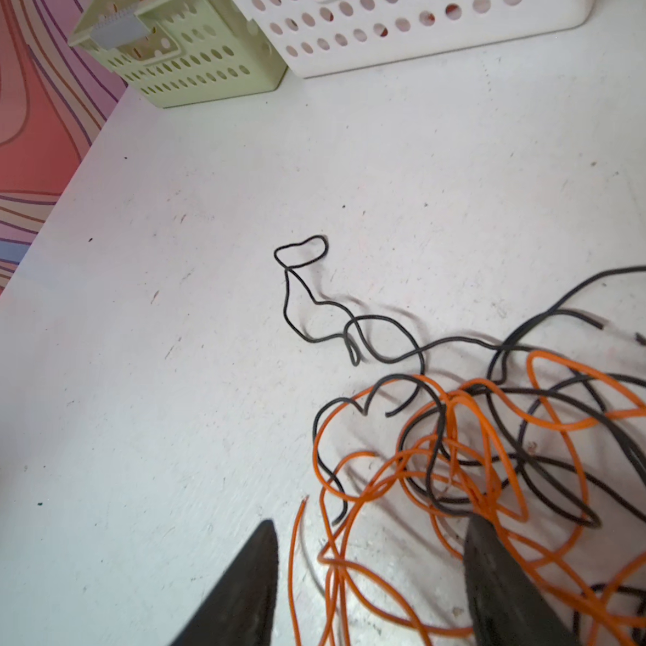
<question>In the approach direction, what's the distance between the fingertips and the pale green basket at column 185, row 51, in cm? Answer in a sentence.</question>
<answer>The approach depth from the fingertips to the pale green basket at column 185, row 51 is about 28.0 centimetres.</answer>
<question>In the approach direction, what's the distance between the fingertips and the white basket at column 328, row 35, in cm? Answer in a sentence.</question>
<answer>The approach depth from the fingertips to the white basket at column 328, row 35 is about 21.5 centimetres.</answer>
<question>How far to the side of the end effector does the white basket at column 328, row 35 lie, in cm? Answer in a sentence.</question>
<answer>Centering the tool tip on the white basket at column 328, row 35 calls for a sideways translation of 1.9 centimetres left.</answer>
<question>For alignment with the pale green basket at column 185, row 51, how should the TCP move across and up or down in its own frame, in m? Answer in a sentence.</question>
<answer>To line the gripper up with the pale green basket at column 185, row 51 in its own frame, it should move 0.132 metres left and 0.138 metres up.</answer>
